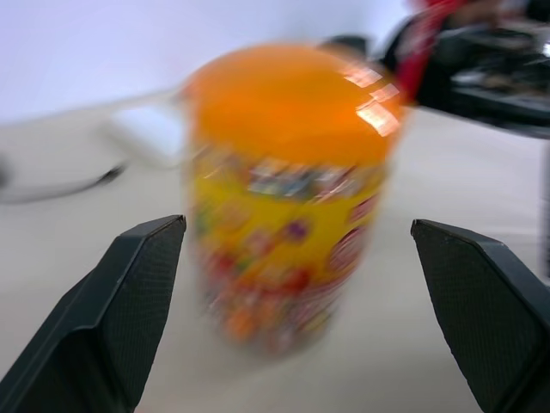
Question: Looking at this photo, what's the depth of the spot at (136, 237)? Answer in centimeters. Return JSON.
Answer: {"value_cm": 7.6}

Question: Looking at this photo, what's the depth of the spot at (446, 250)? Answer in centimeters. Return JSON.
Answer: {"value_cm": 8.6}

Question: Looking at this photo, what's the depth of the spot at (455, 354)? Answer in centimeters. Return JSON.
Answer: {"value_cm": 7.9}

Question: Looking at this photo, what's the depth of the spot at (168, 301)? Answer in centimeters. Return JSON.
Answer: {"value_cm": 8.9}

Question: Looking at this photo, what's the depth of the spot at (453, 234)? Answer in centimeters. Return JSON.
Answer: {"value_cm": 8.3}

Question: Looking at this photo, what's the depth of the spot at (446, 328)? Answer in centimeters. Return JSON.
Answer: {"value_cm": 8.3}

